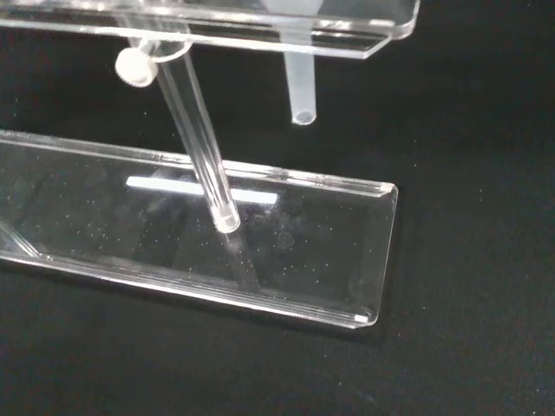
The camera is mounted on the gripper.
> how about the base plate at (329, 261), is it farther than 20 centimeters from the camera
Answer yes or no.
yes
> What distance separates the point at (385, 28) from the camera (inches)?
5.6 inches
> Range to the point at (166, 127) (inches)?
15.5 inches
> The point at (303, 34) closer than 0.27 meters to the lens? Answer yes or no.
yes
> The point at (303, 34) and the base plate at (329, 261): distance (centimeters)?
18.1 centimeters
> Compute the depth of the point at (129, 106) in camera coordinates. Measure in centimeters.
40.9 centimeters
